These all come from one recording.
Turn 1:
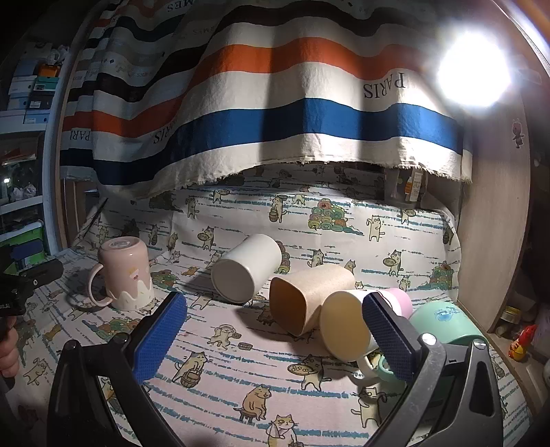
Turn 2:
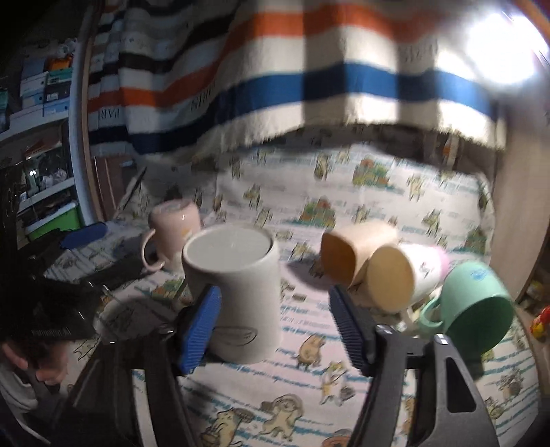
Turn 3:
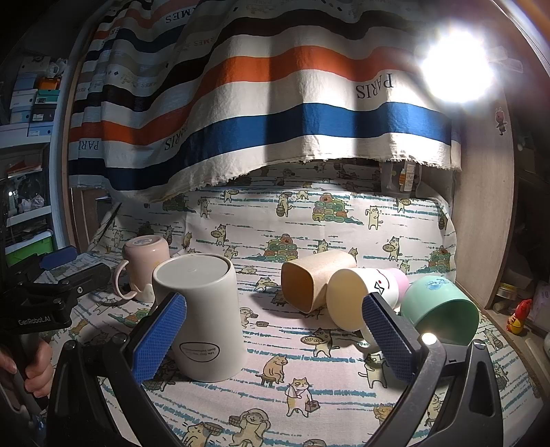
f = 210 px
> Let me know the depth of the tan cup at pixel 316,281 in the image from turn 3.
Roughly 261 mm.
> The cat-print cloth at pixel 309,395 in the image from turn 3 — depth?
Roughly 151 mm.
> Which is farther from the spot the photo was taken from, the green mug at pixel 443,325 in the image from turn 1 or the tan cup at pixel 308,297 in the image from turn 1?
The tan cup.
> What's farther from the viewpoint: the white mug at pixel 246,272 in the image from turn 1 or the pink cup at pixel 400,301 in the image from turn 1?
The white mug.
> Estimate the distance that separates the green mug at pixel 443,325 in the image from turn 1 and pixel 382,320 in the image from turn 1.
Roughly 121 mm.
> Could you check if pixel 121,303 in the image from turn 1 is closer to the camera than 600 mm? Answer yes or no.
Yes.
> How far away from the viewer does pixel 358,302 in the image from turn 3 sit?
Roughly 220 mm.
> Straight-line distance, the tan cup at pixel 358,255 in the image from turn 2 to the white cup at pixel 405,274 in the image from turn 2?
Roughly 62 mm.
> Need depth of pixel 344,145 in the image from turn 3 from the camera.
Roughly 401 mm.
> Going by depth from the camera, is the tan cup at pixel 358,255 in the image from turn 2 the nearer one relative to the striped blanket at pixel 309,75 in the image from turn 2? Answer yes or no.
Yes.
